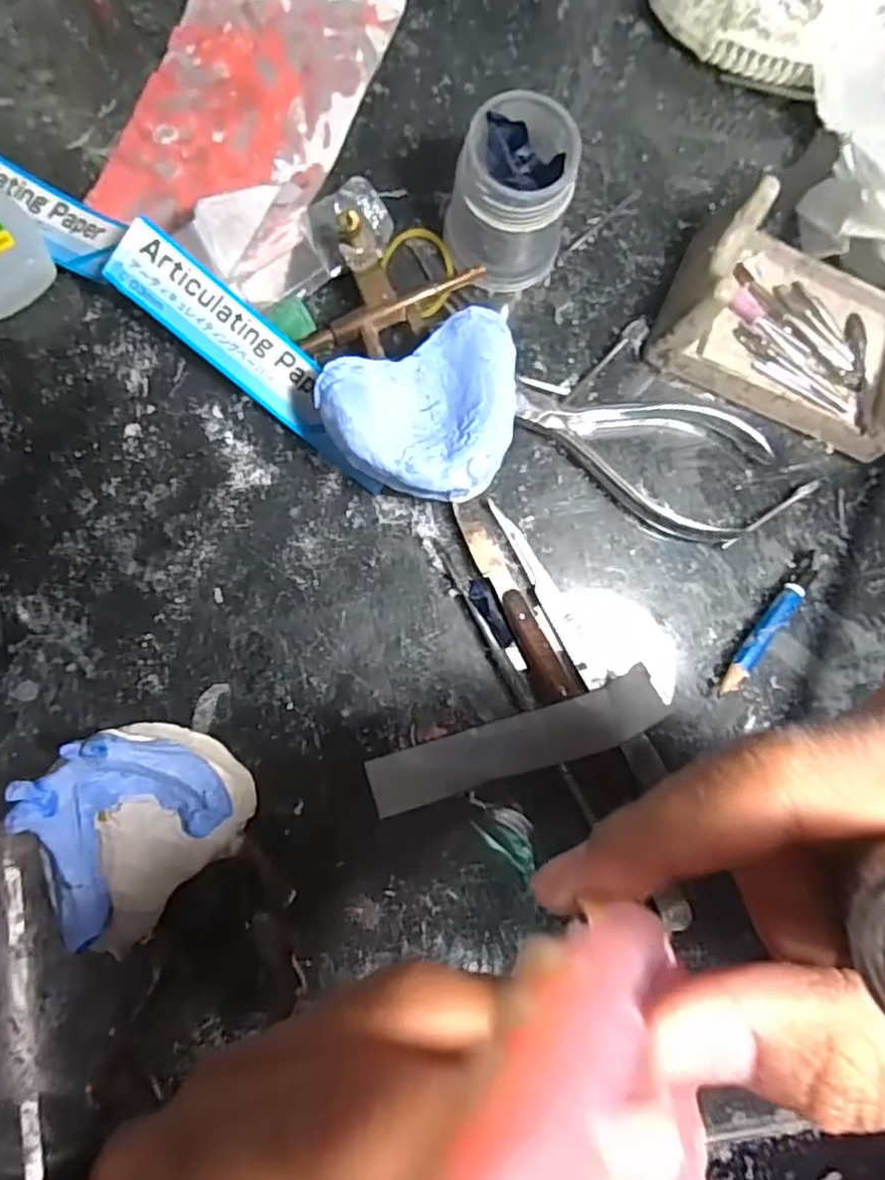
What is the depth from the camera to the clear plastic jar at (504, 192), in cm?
24.4
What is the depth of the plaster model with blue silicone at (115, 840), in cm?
22.5
